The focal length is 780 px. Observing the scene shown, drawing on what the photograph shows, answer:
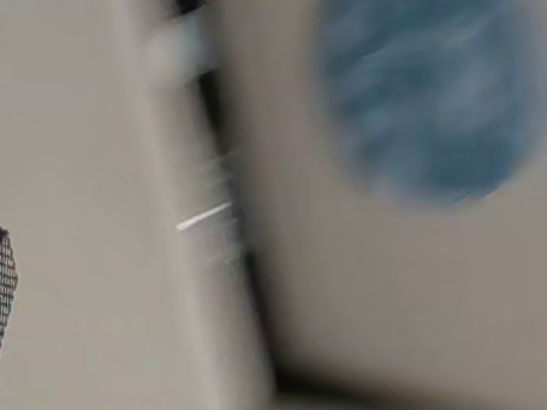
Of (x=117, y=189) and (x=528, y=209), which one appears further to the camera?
(x=117, y=189)

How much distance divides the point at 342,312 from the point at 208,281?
0.200ft

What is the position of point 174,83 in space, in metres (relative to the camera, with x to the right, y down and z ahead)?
(-0.040, -0.049, 0.323)

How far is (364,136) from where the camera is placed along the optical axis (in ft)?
0.964

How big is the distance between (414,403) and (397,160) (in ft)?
0.363

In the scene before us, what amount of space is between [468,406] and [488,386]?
1.5cm

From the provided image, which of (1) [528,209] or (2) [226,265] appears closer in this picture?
(1) [528,209]

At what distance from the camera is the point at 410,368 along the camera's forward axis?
326 mm

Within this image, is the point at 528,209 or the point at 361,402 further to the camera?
the point at 361,402

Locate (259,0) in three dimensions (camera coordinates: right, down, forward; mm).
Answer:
(-6, -74, 295)

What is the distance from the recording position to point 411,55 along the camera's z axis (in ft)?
0.893

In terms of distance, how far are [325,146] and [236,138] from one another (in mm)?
41

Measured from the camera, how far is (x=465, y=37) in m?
0.260

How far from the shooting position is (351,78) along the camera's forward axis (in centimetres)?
28.7

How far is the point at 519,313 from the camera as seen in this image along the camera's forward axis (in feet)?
0.951

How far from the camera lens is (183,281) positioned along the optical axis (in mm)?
352

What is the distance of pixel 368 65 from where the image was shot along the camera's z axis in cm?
28.2

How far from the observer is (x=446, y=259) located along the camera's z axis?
0.297m

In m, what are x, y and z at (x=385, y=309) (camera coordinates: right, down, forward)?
(0.046, 0.043, 0.321)

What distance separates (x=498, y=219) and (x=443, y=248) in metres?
0.025

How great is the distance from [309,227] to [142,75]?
91 millimetres
